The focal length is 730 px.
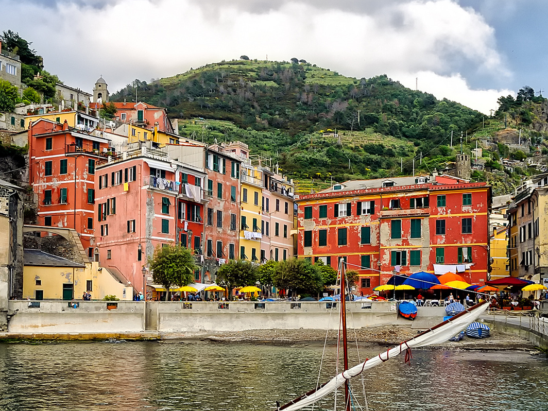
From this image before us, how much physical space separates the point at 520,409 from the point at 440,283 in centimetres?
3325

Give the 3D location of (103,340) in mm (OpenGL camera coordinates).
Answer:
(-12372, -9766, -52042)

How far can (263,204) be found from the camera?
262 feet

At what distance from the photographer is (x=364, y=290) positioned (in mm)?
72427

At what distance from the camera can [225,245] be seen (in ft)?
237

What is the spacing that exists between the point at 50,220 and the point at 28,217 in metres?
2.79

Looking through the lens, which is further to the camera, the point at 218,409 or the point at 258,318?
the point at 258,318

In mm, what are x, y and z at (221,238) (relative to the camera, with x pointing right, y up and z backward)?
(-5211, -3281, -71749)

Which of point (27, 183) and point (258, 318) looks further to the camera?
point (27, 183)

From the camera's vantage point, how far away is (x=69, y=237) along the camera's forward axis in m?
65.4

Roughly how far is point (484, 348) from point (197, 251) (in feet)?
93.5

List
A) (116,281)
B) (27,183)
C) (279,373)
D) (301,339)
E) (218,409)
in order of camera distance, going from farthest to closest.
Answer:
(27,183), (116,281), (301,339), (279,373), (218,409)

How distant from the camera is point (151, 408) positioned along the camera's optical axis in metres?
26.9

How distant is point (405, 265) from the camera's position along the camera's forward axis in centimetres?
7059

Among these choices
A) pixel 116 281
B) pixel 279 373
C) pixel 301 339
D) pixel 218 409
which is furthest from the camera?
pixel 116 281

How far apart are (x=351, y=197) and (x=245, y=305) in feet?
74.3

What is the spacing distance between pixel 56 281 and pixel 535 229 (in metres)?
44.4

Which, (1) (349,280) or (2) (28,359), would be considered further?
(1) (349,280)

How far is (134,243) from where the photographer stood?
6263 cm

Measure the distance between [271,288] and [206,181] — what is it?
41.1 ft

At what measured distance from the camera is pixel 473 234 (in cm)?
6879

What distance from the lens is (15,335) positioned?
51189 mm

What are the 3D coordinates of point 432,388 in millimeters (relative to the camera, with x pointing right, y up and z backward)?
(6994, -8083, -32513)
